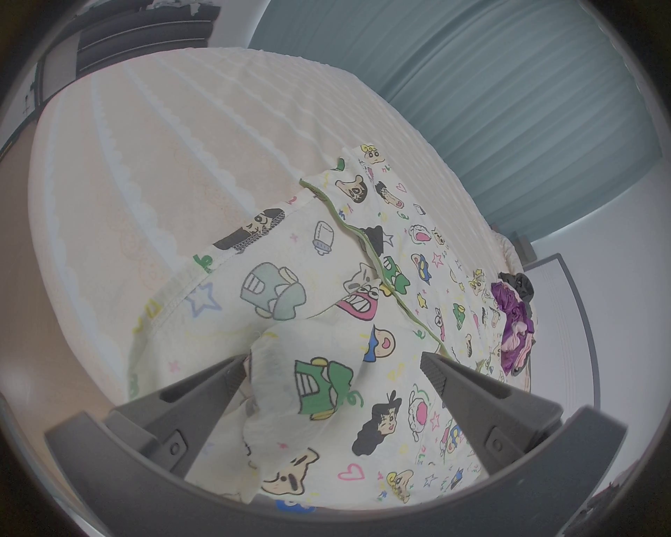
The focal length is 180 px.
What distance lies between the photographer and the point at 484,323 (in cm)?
32.9

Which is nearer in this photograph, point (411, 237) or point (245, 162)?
point (245, 162)

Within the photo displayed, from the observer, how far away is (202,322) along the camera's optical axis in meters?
0.091

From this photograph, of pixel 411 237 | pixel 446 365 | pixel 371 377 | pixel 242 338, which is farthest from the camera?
pixel 411 237

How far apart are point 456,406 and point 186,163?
0.813 ft

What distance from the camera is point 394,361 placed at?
15.5cm

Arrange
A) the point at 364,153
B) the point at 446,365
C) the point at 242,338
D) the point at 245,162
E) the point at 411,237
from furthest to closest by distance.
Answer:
the point at 364,153, the point at 411,237, the point at 245,162, the point at 242,338, the point at 446,365

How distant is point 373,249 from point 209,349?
6.45 inches

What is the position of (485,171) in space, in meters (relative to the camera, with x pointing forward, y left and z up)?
(1.020, -1.148, 0.731)

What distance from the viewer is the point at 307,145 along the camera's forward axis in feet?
0.731

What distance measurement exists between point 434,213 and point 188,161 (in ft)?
1.495

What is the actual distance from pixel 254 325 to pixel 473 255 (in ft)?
1.977

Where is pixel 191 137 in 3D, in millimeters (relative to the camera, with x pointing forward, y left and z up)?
(132, 150, 136)

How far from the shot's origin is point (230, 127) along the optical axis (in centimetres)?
16.5

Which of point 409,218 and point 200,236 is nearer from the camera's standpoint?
point 200,236

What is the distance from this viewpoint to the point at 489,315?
0.347m

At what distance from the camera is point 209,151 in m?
0.140

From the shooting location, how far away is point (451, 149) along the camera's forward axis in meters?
1.057

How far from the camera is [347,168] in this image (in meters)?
0.233

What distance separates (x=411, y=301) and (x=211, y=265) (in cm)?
19.7

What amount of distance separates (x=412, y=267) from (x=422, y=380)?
140mm

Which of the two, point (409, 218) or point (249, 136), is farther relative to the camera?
point (409, 218)

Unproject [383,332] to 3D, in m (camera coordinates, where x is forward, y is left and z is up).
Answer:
(0.160, -0.046, -0.060)
